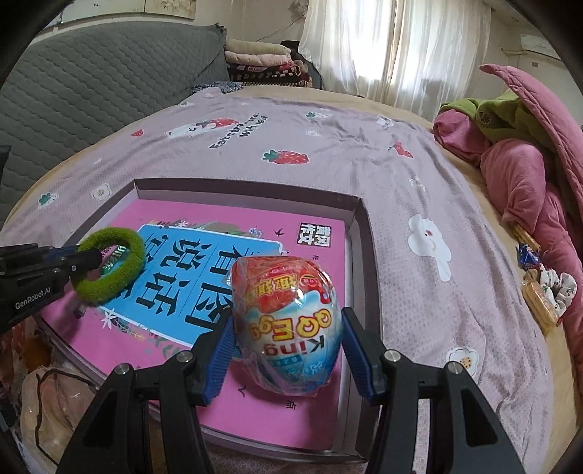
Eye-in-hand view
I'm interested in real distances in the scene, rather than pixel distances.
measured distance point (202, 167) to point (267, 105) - 47.3 cm.
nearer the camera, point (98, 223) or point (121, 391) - Point (121, 391).
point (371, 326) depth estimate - 12.8 cm.
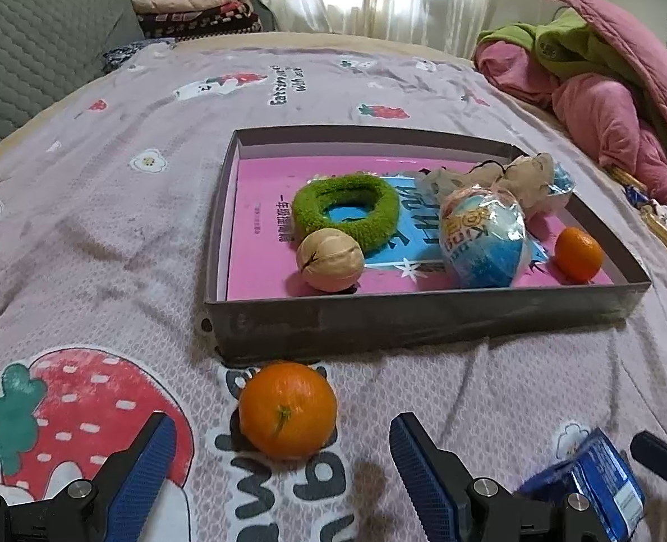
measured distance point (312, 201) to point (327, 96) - 34.2 cm.
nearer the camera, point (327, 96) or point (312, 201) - Point (312, 201).
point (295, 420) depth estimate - 11.3 cm.
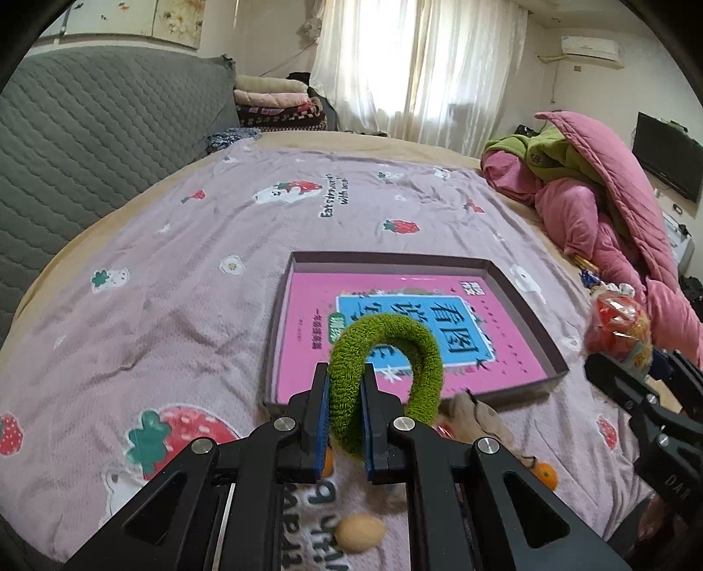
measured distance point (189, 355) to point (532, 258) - 62.2 cm.
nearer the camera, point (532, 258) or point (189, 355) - Point (189, 355).
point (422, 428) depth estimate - 7.2 cm.
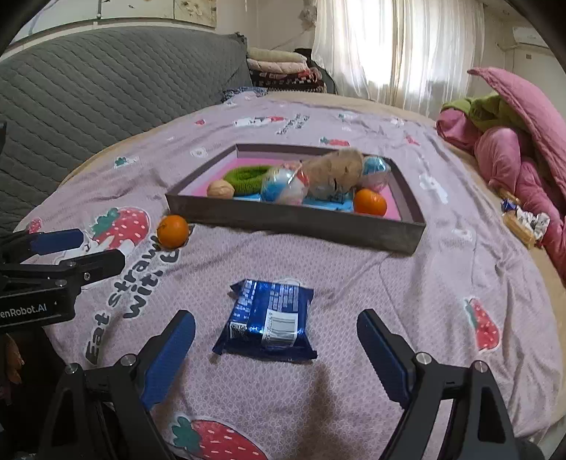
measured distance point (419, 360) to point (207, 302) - 16.4 cm.
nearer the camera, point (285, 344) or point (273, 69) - Point (285, 344).
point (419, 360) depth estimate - 6.3 cm.
